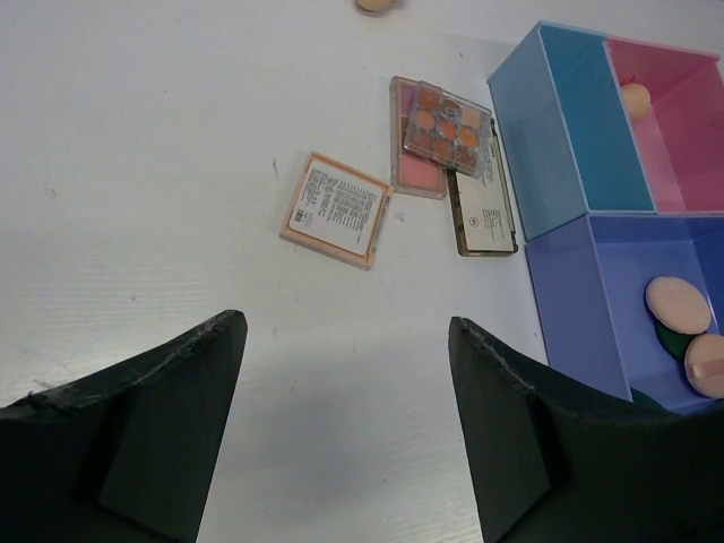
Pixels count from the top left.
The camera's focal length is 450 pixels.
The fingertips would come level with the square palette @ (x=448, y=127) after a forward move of 9.8 inches.
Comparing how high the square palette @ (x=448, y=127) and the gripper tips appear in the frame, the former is higher.
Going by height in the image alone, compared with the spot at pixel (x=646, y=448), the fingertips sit higher.
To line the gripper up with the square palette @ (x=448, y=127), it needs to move 3.0 inches right.
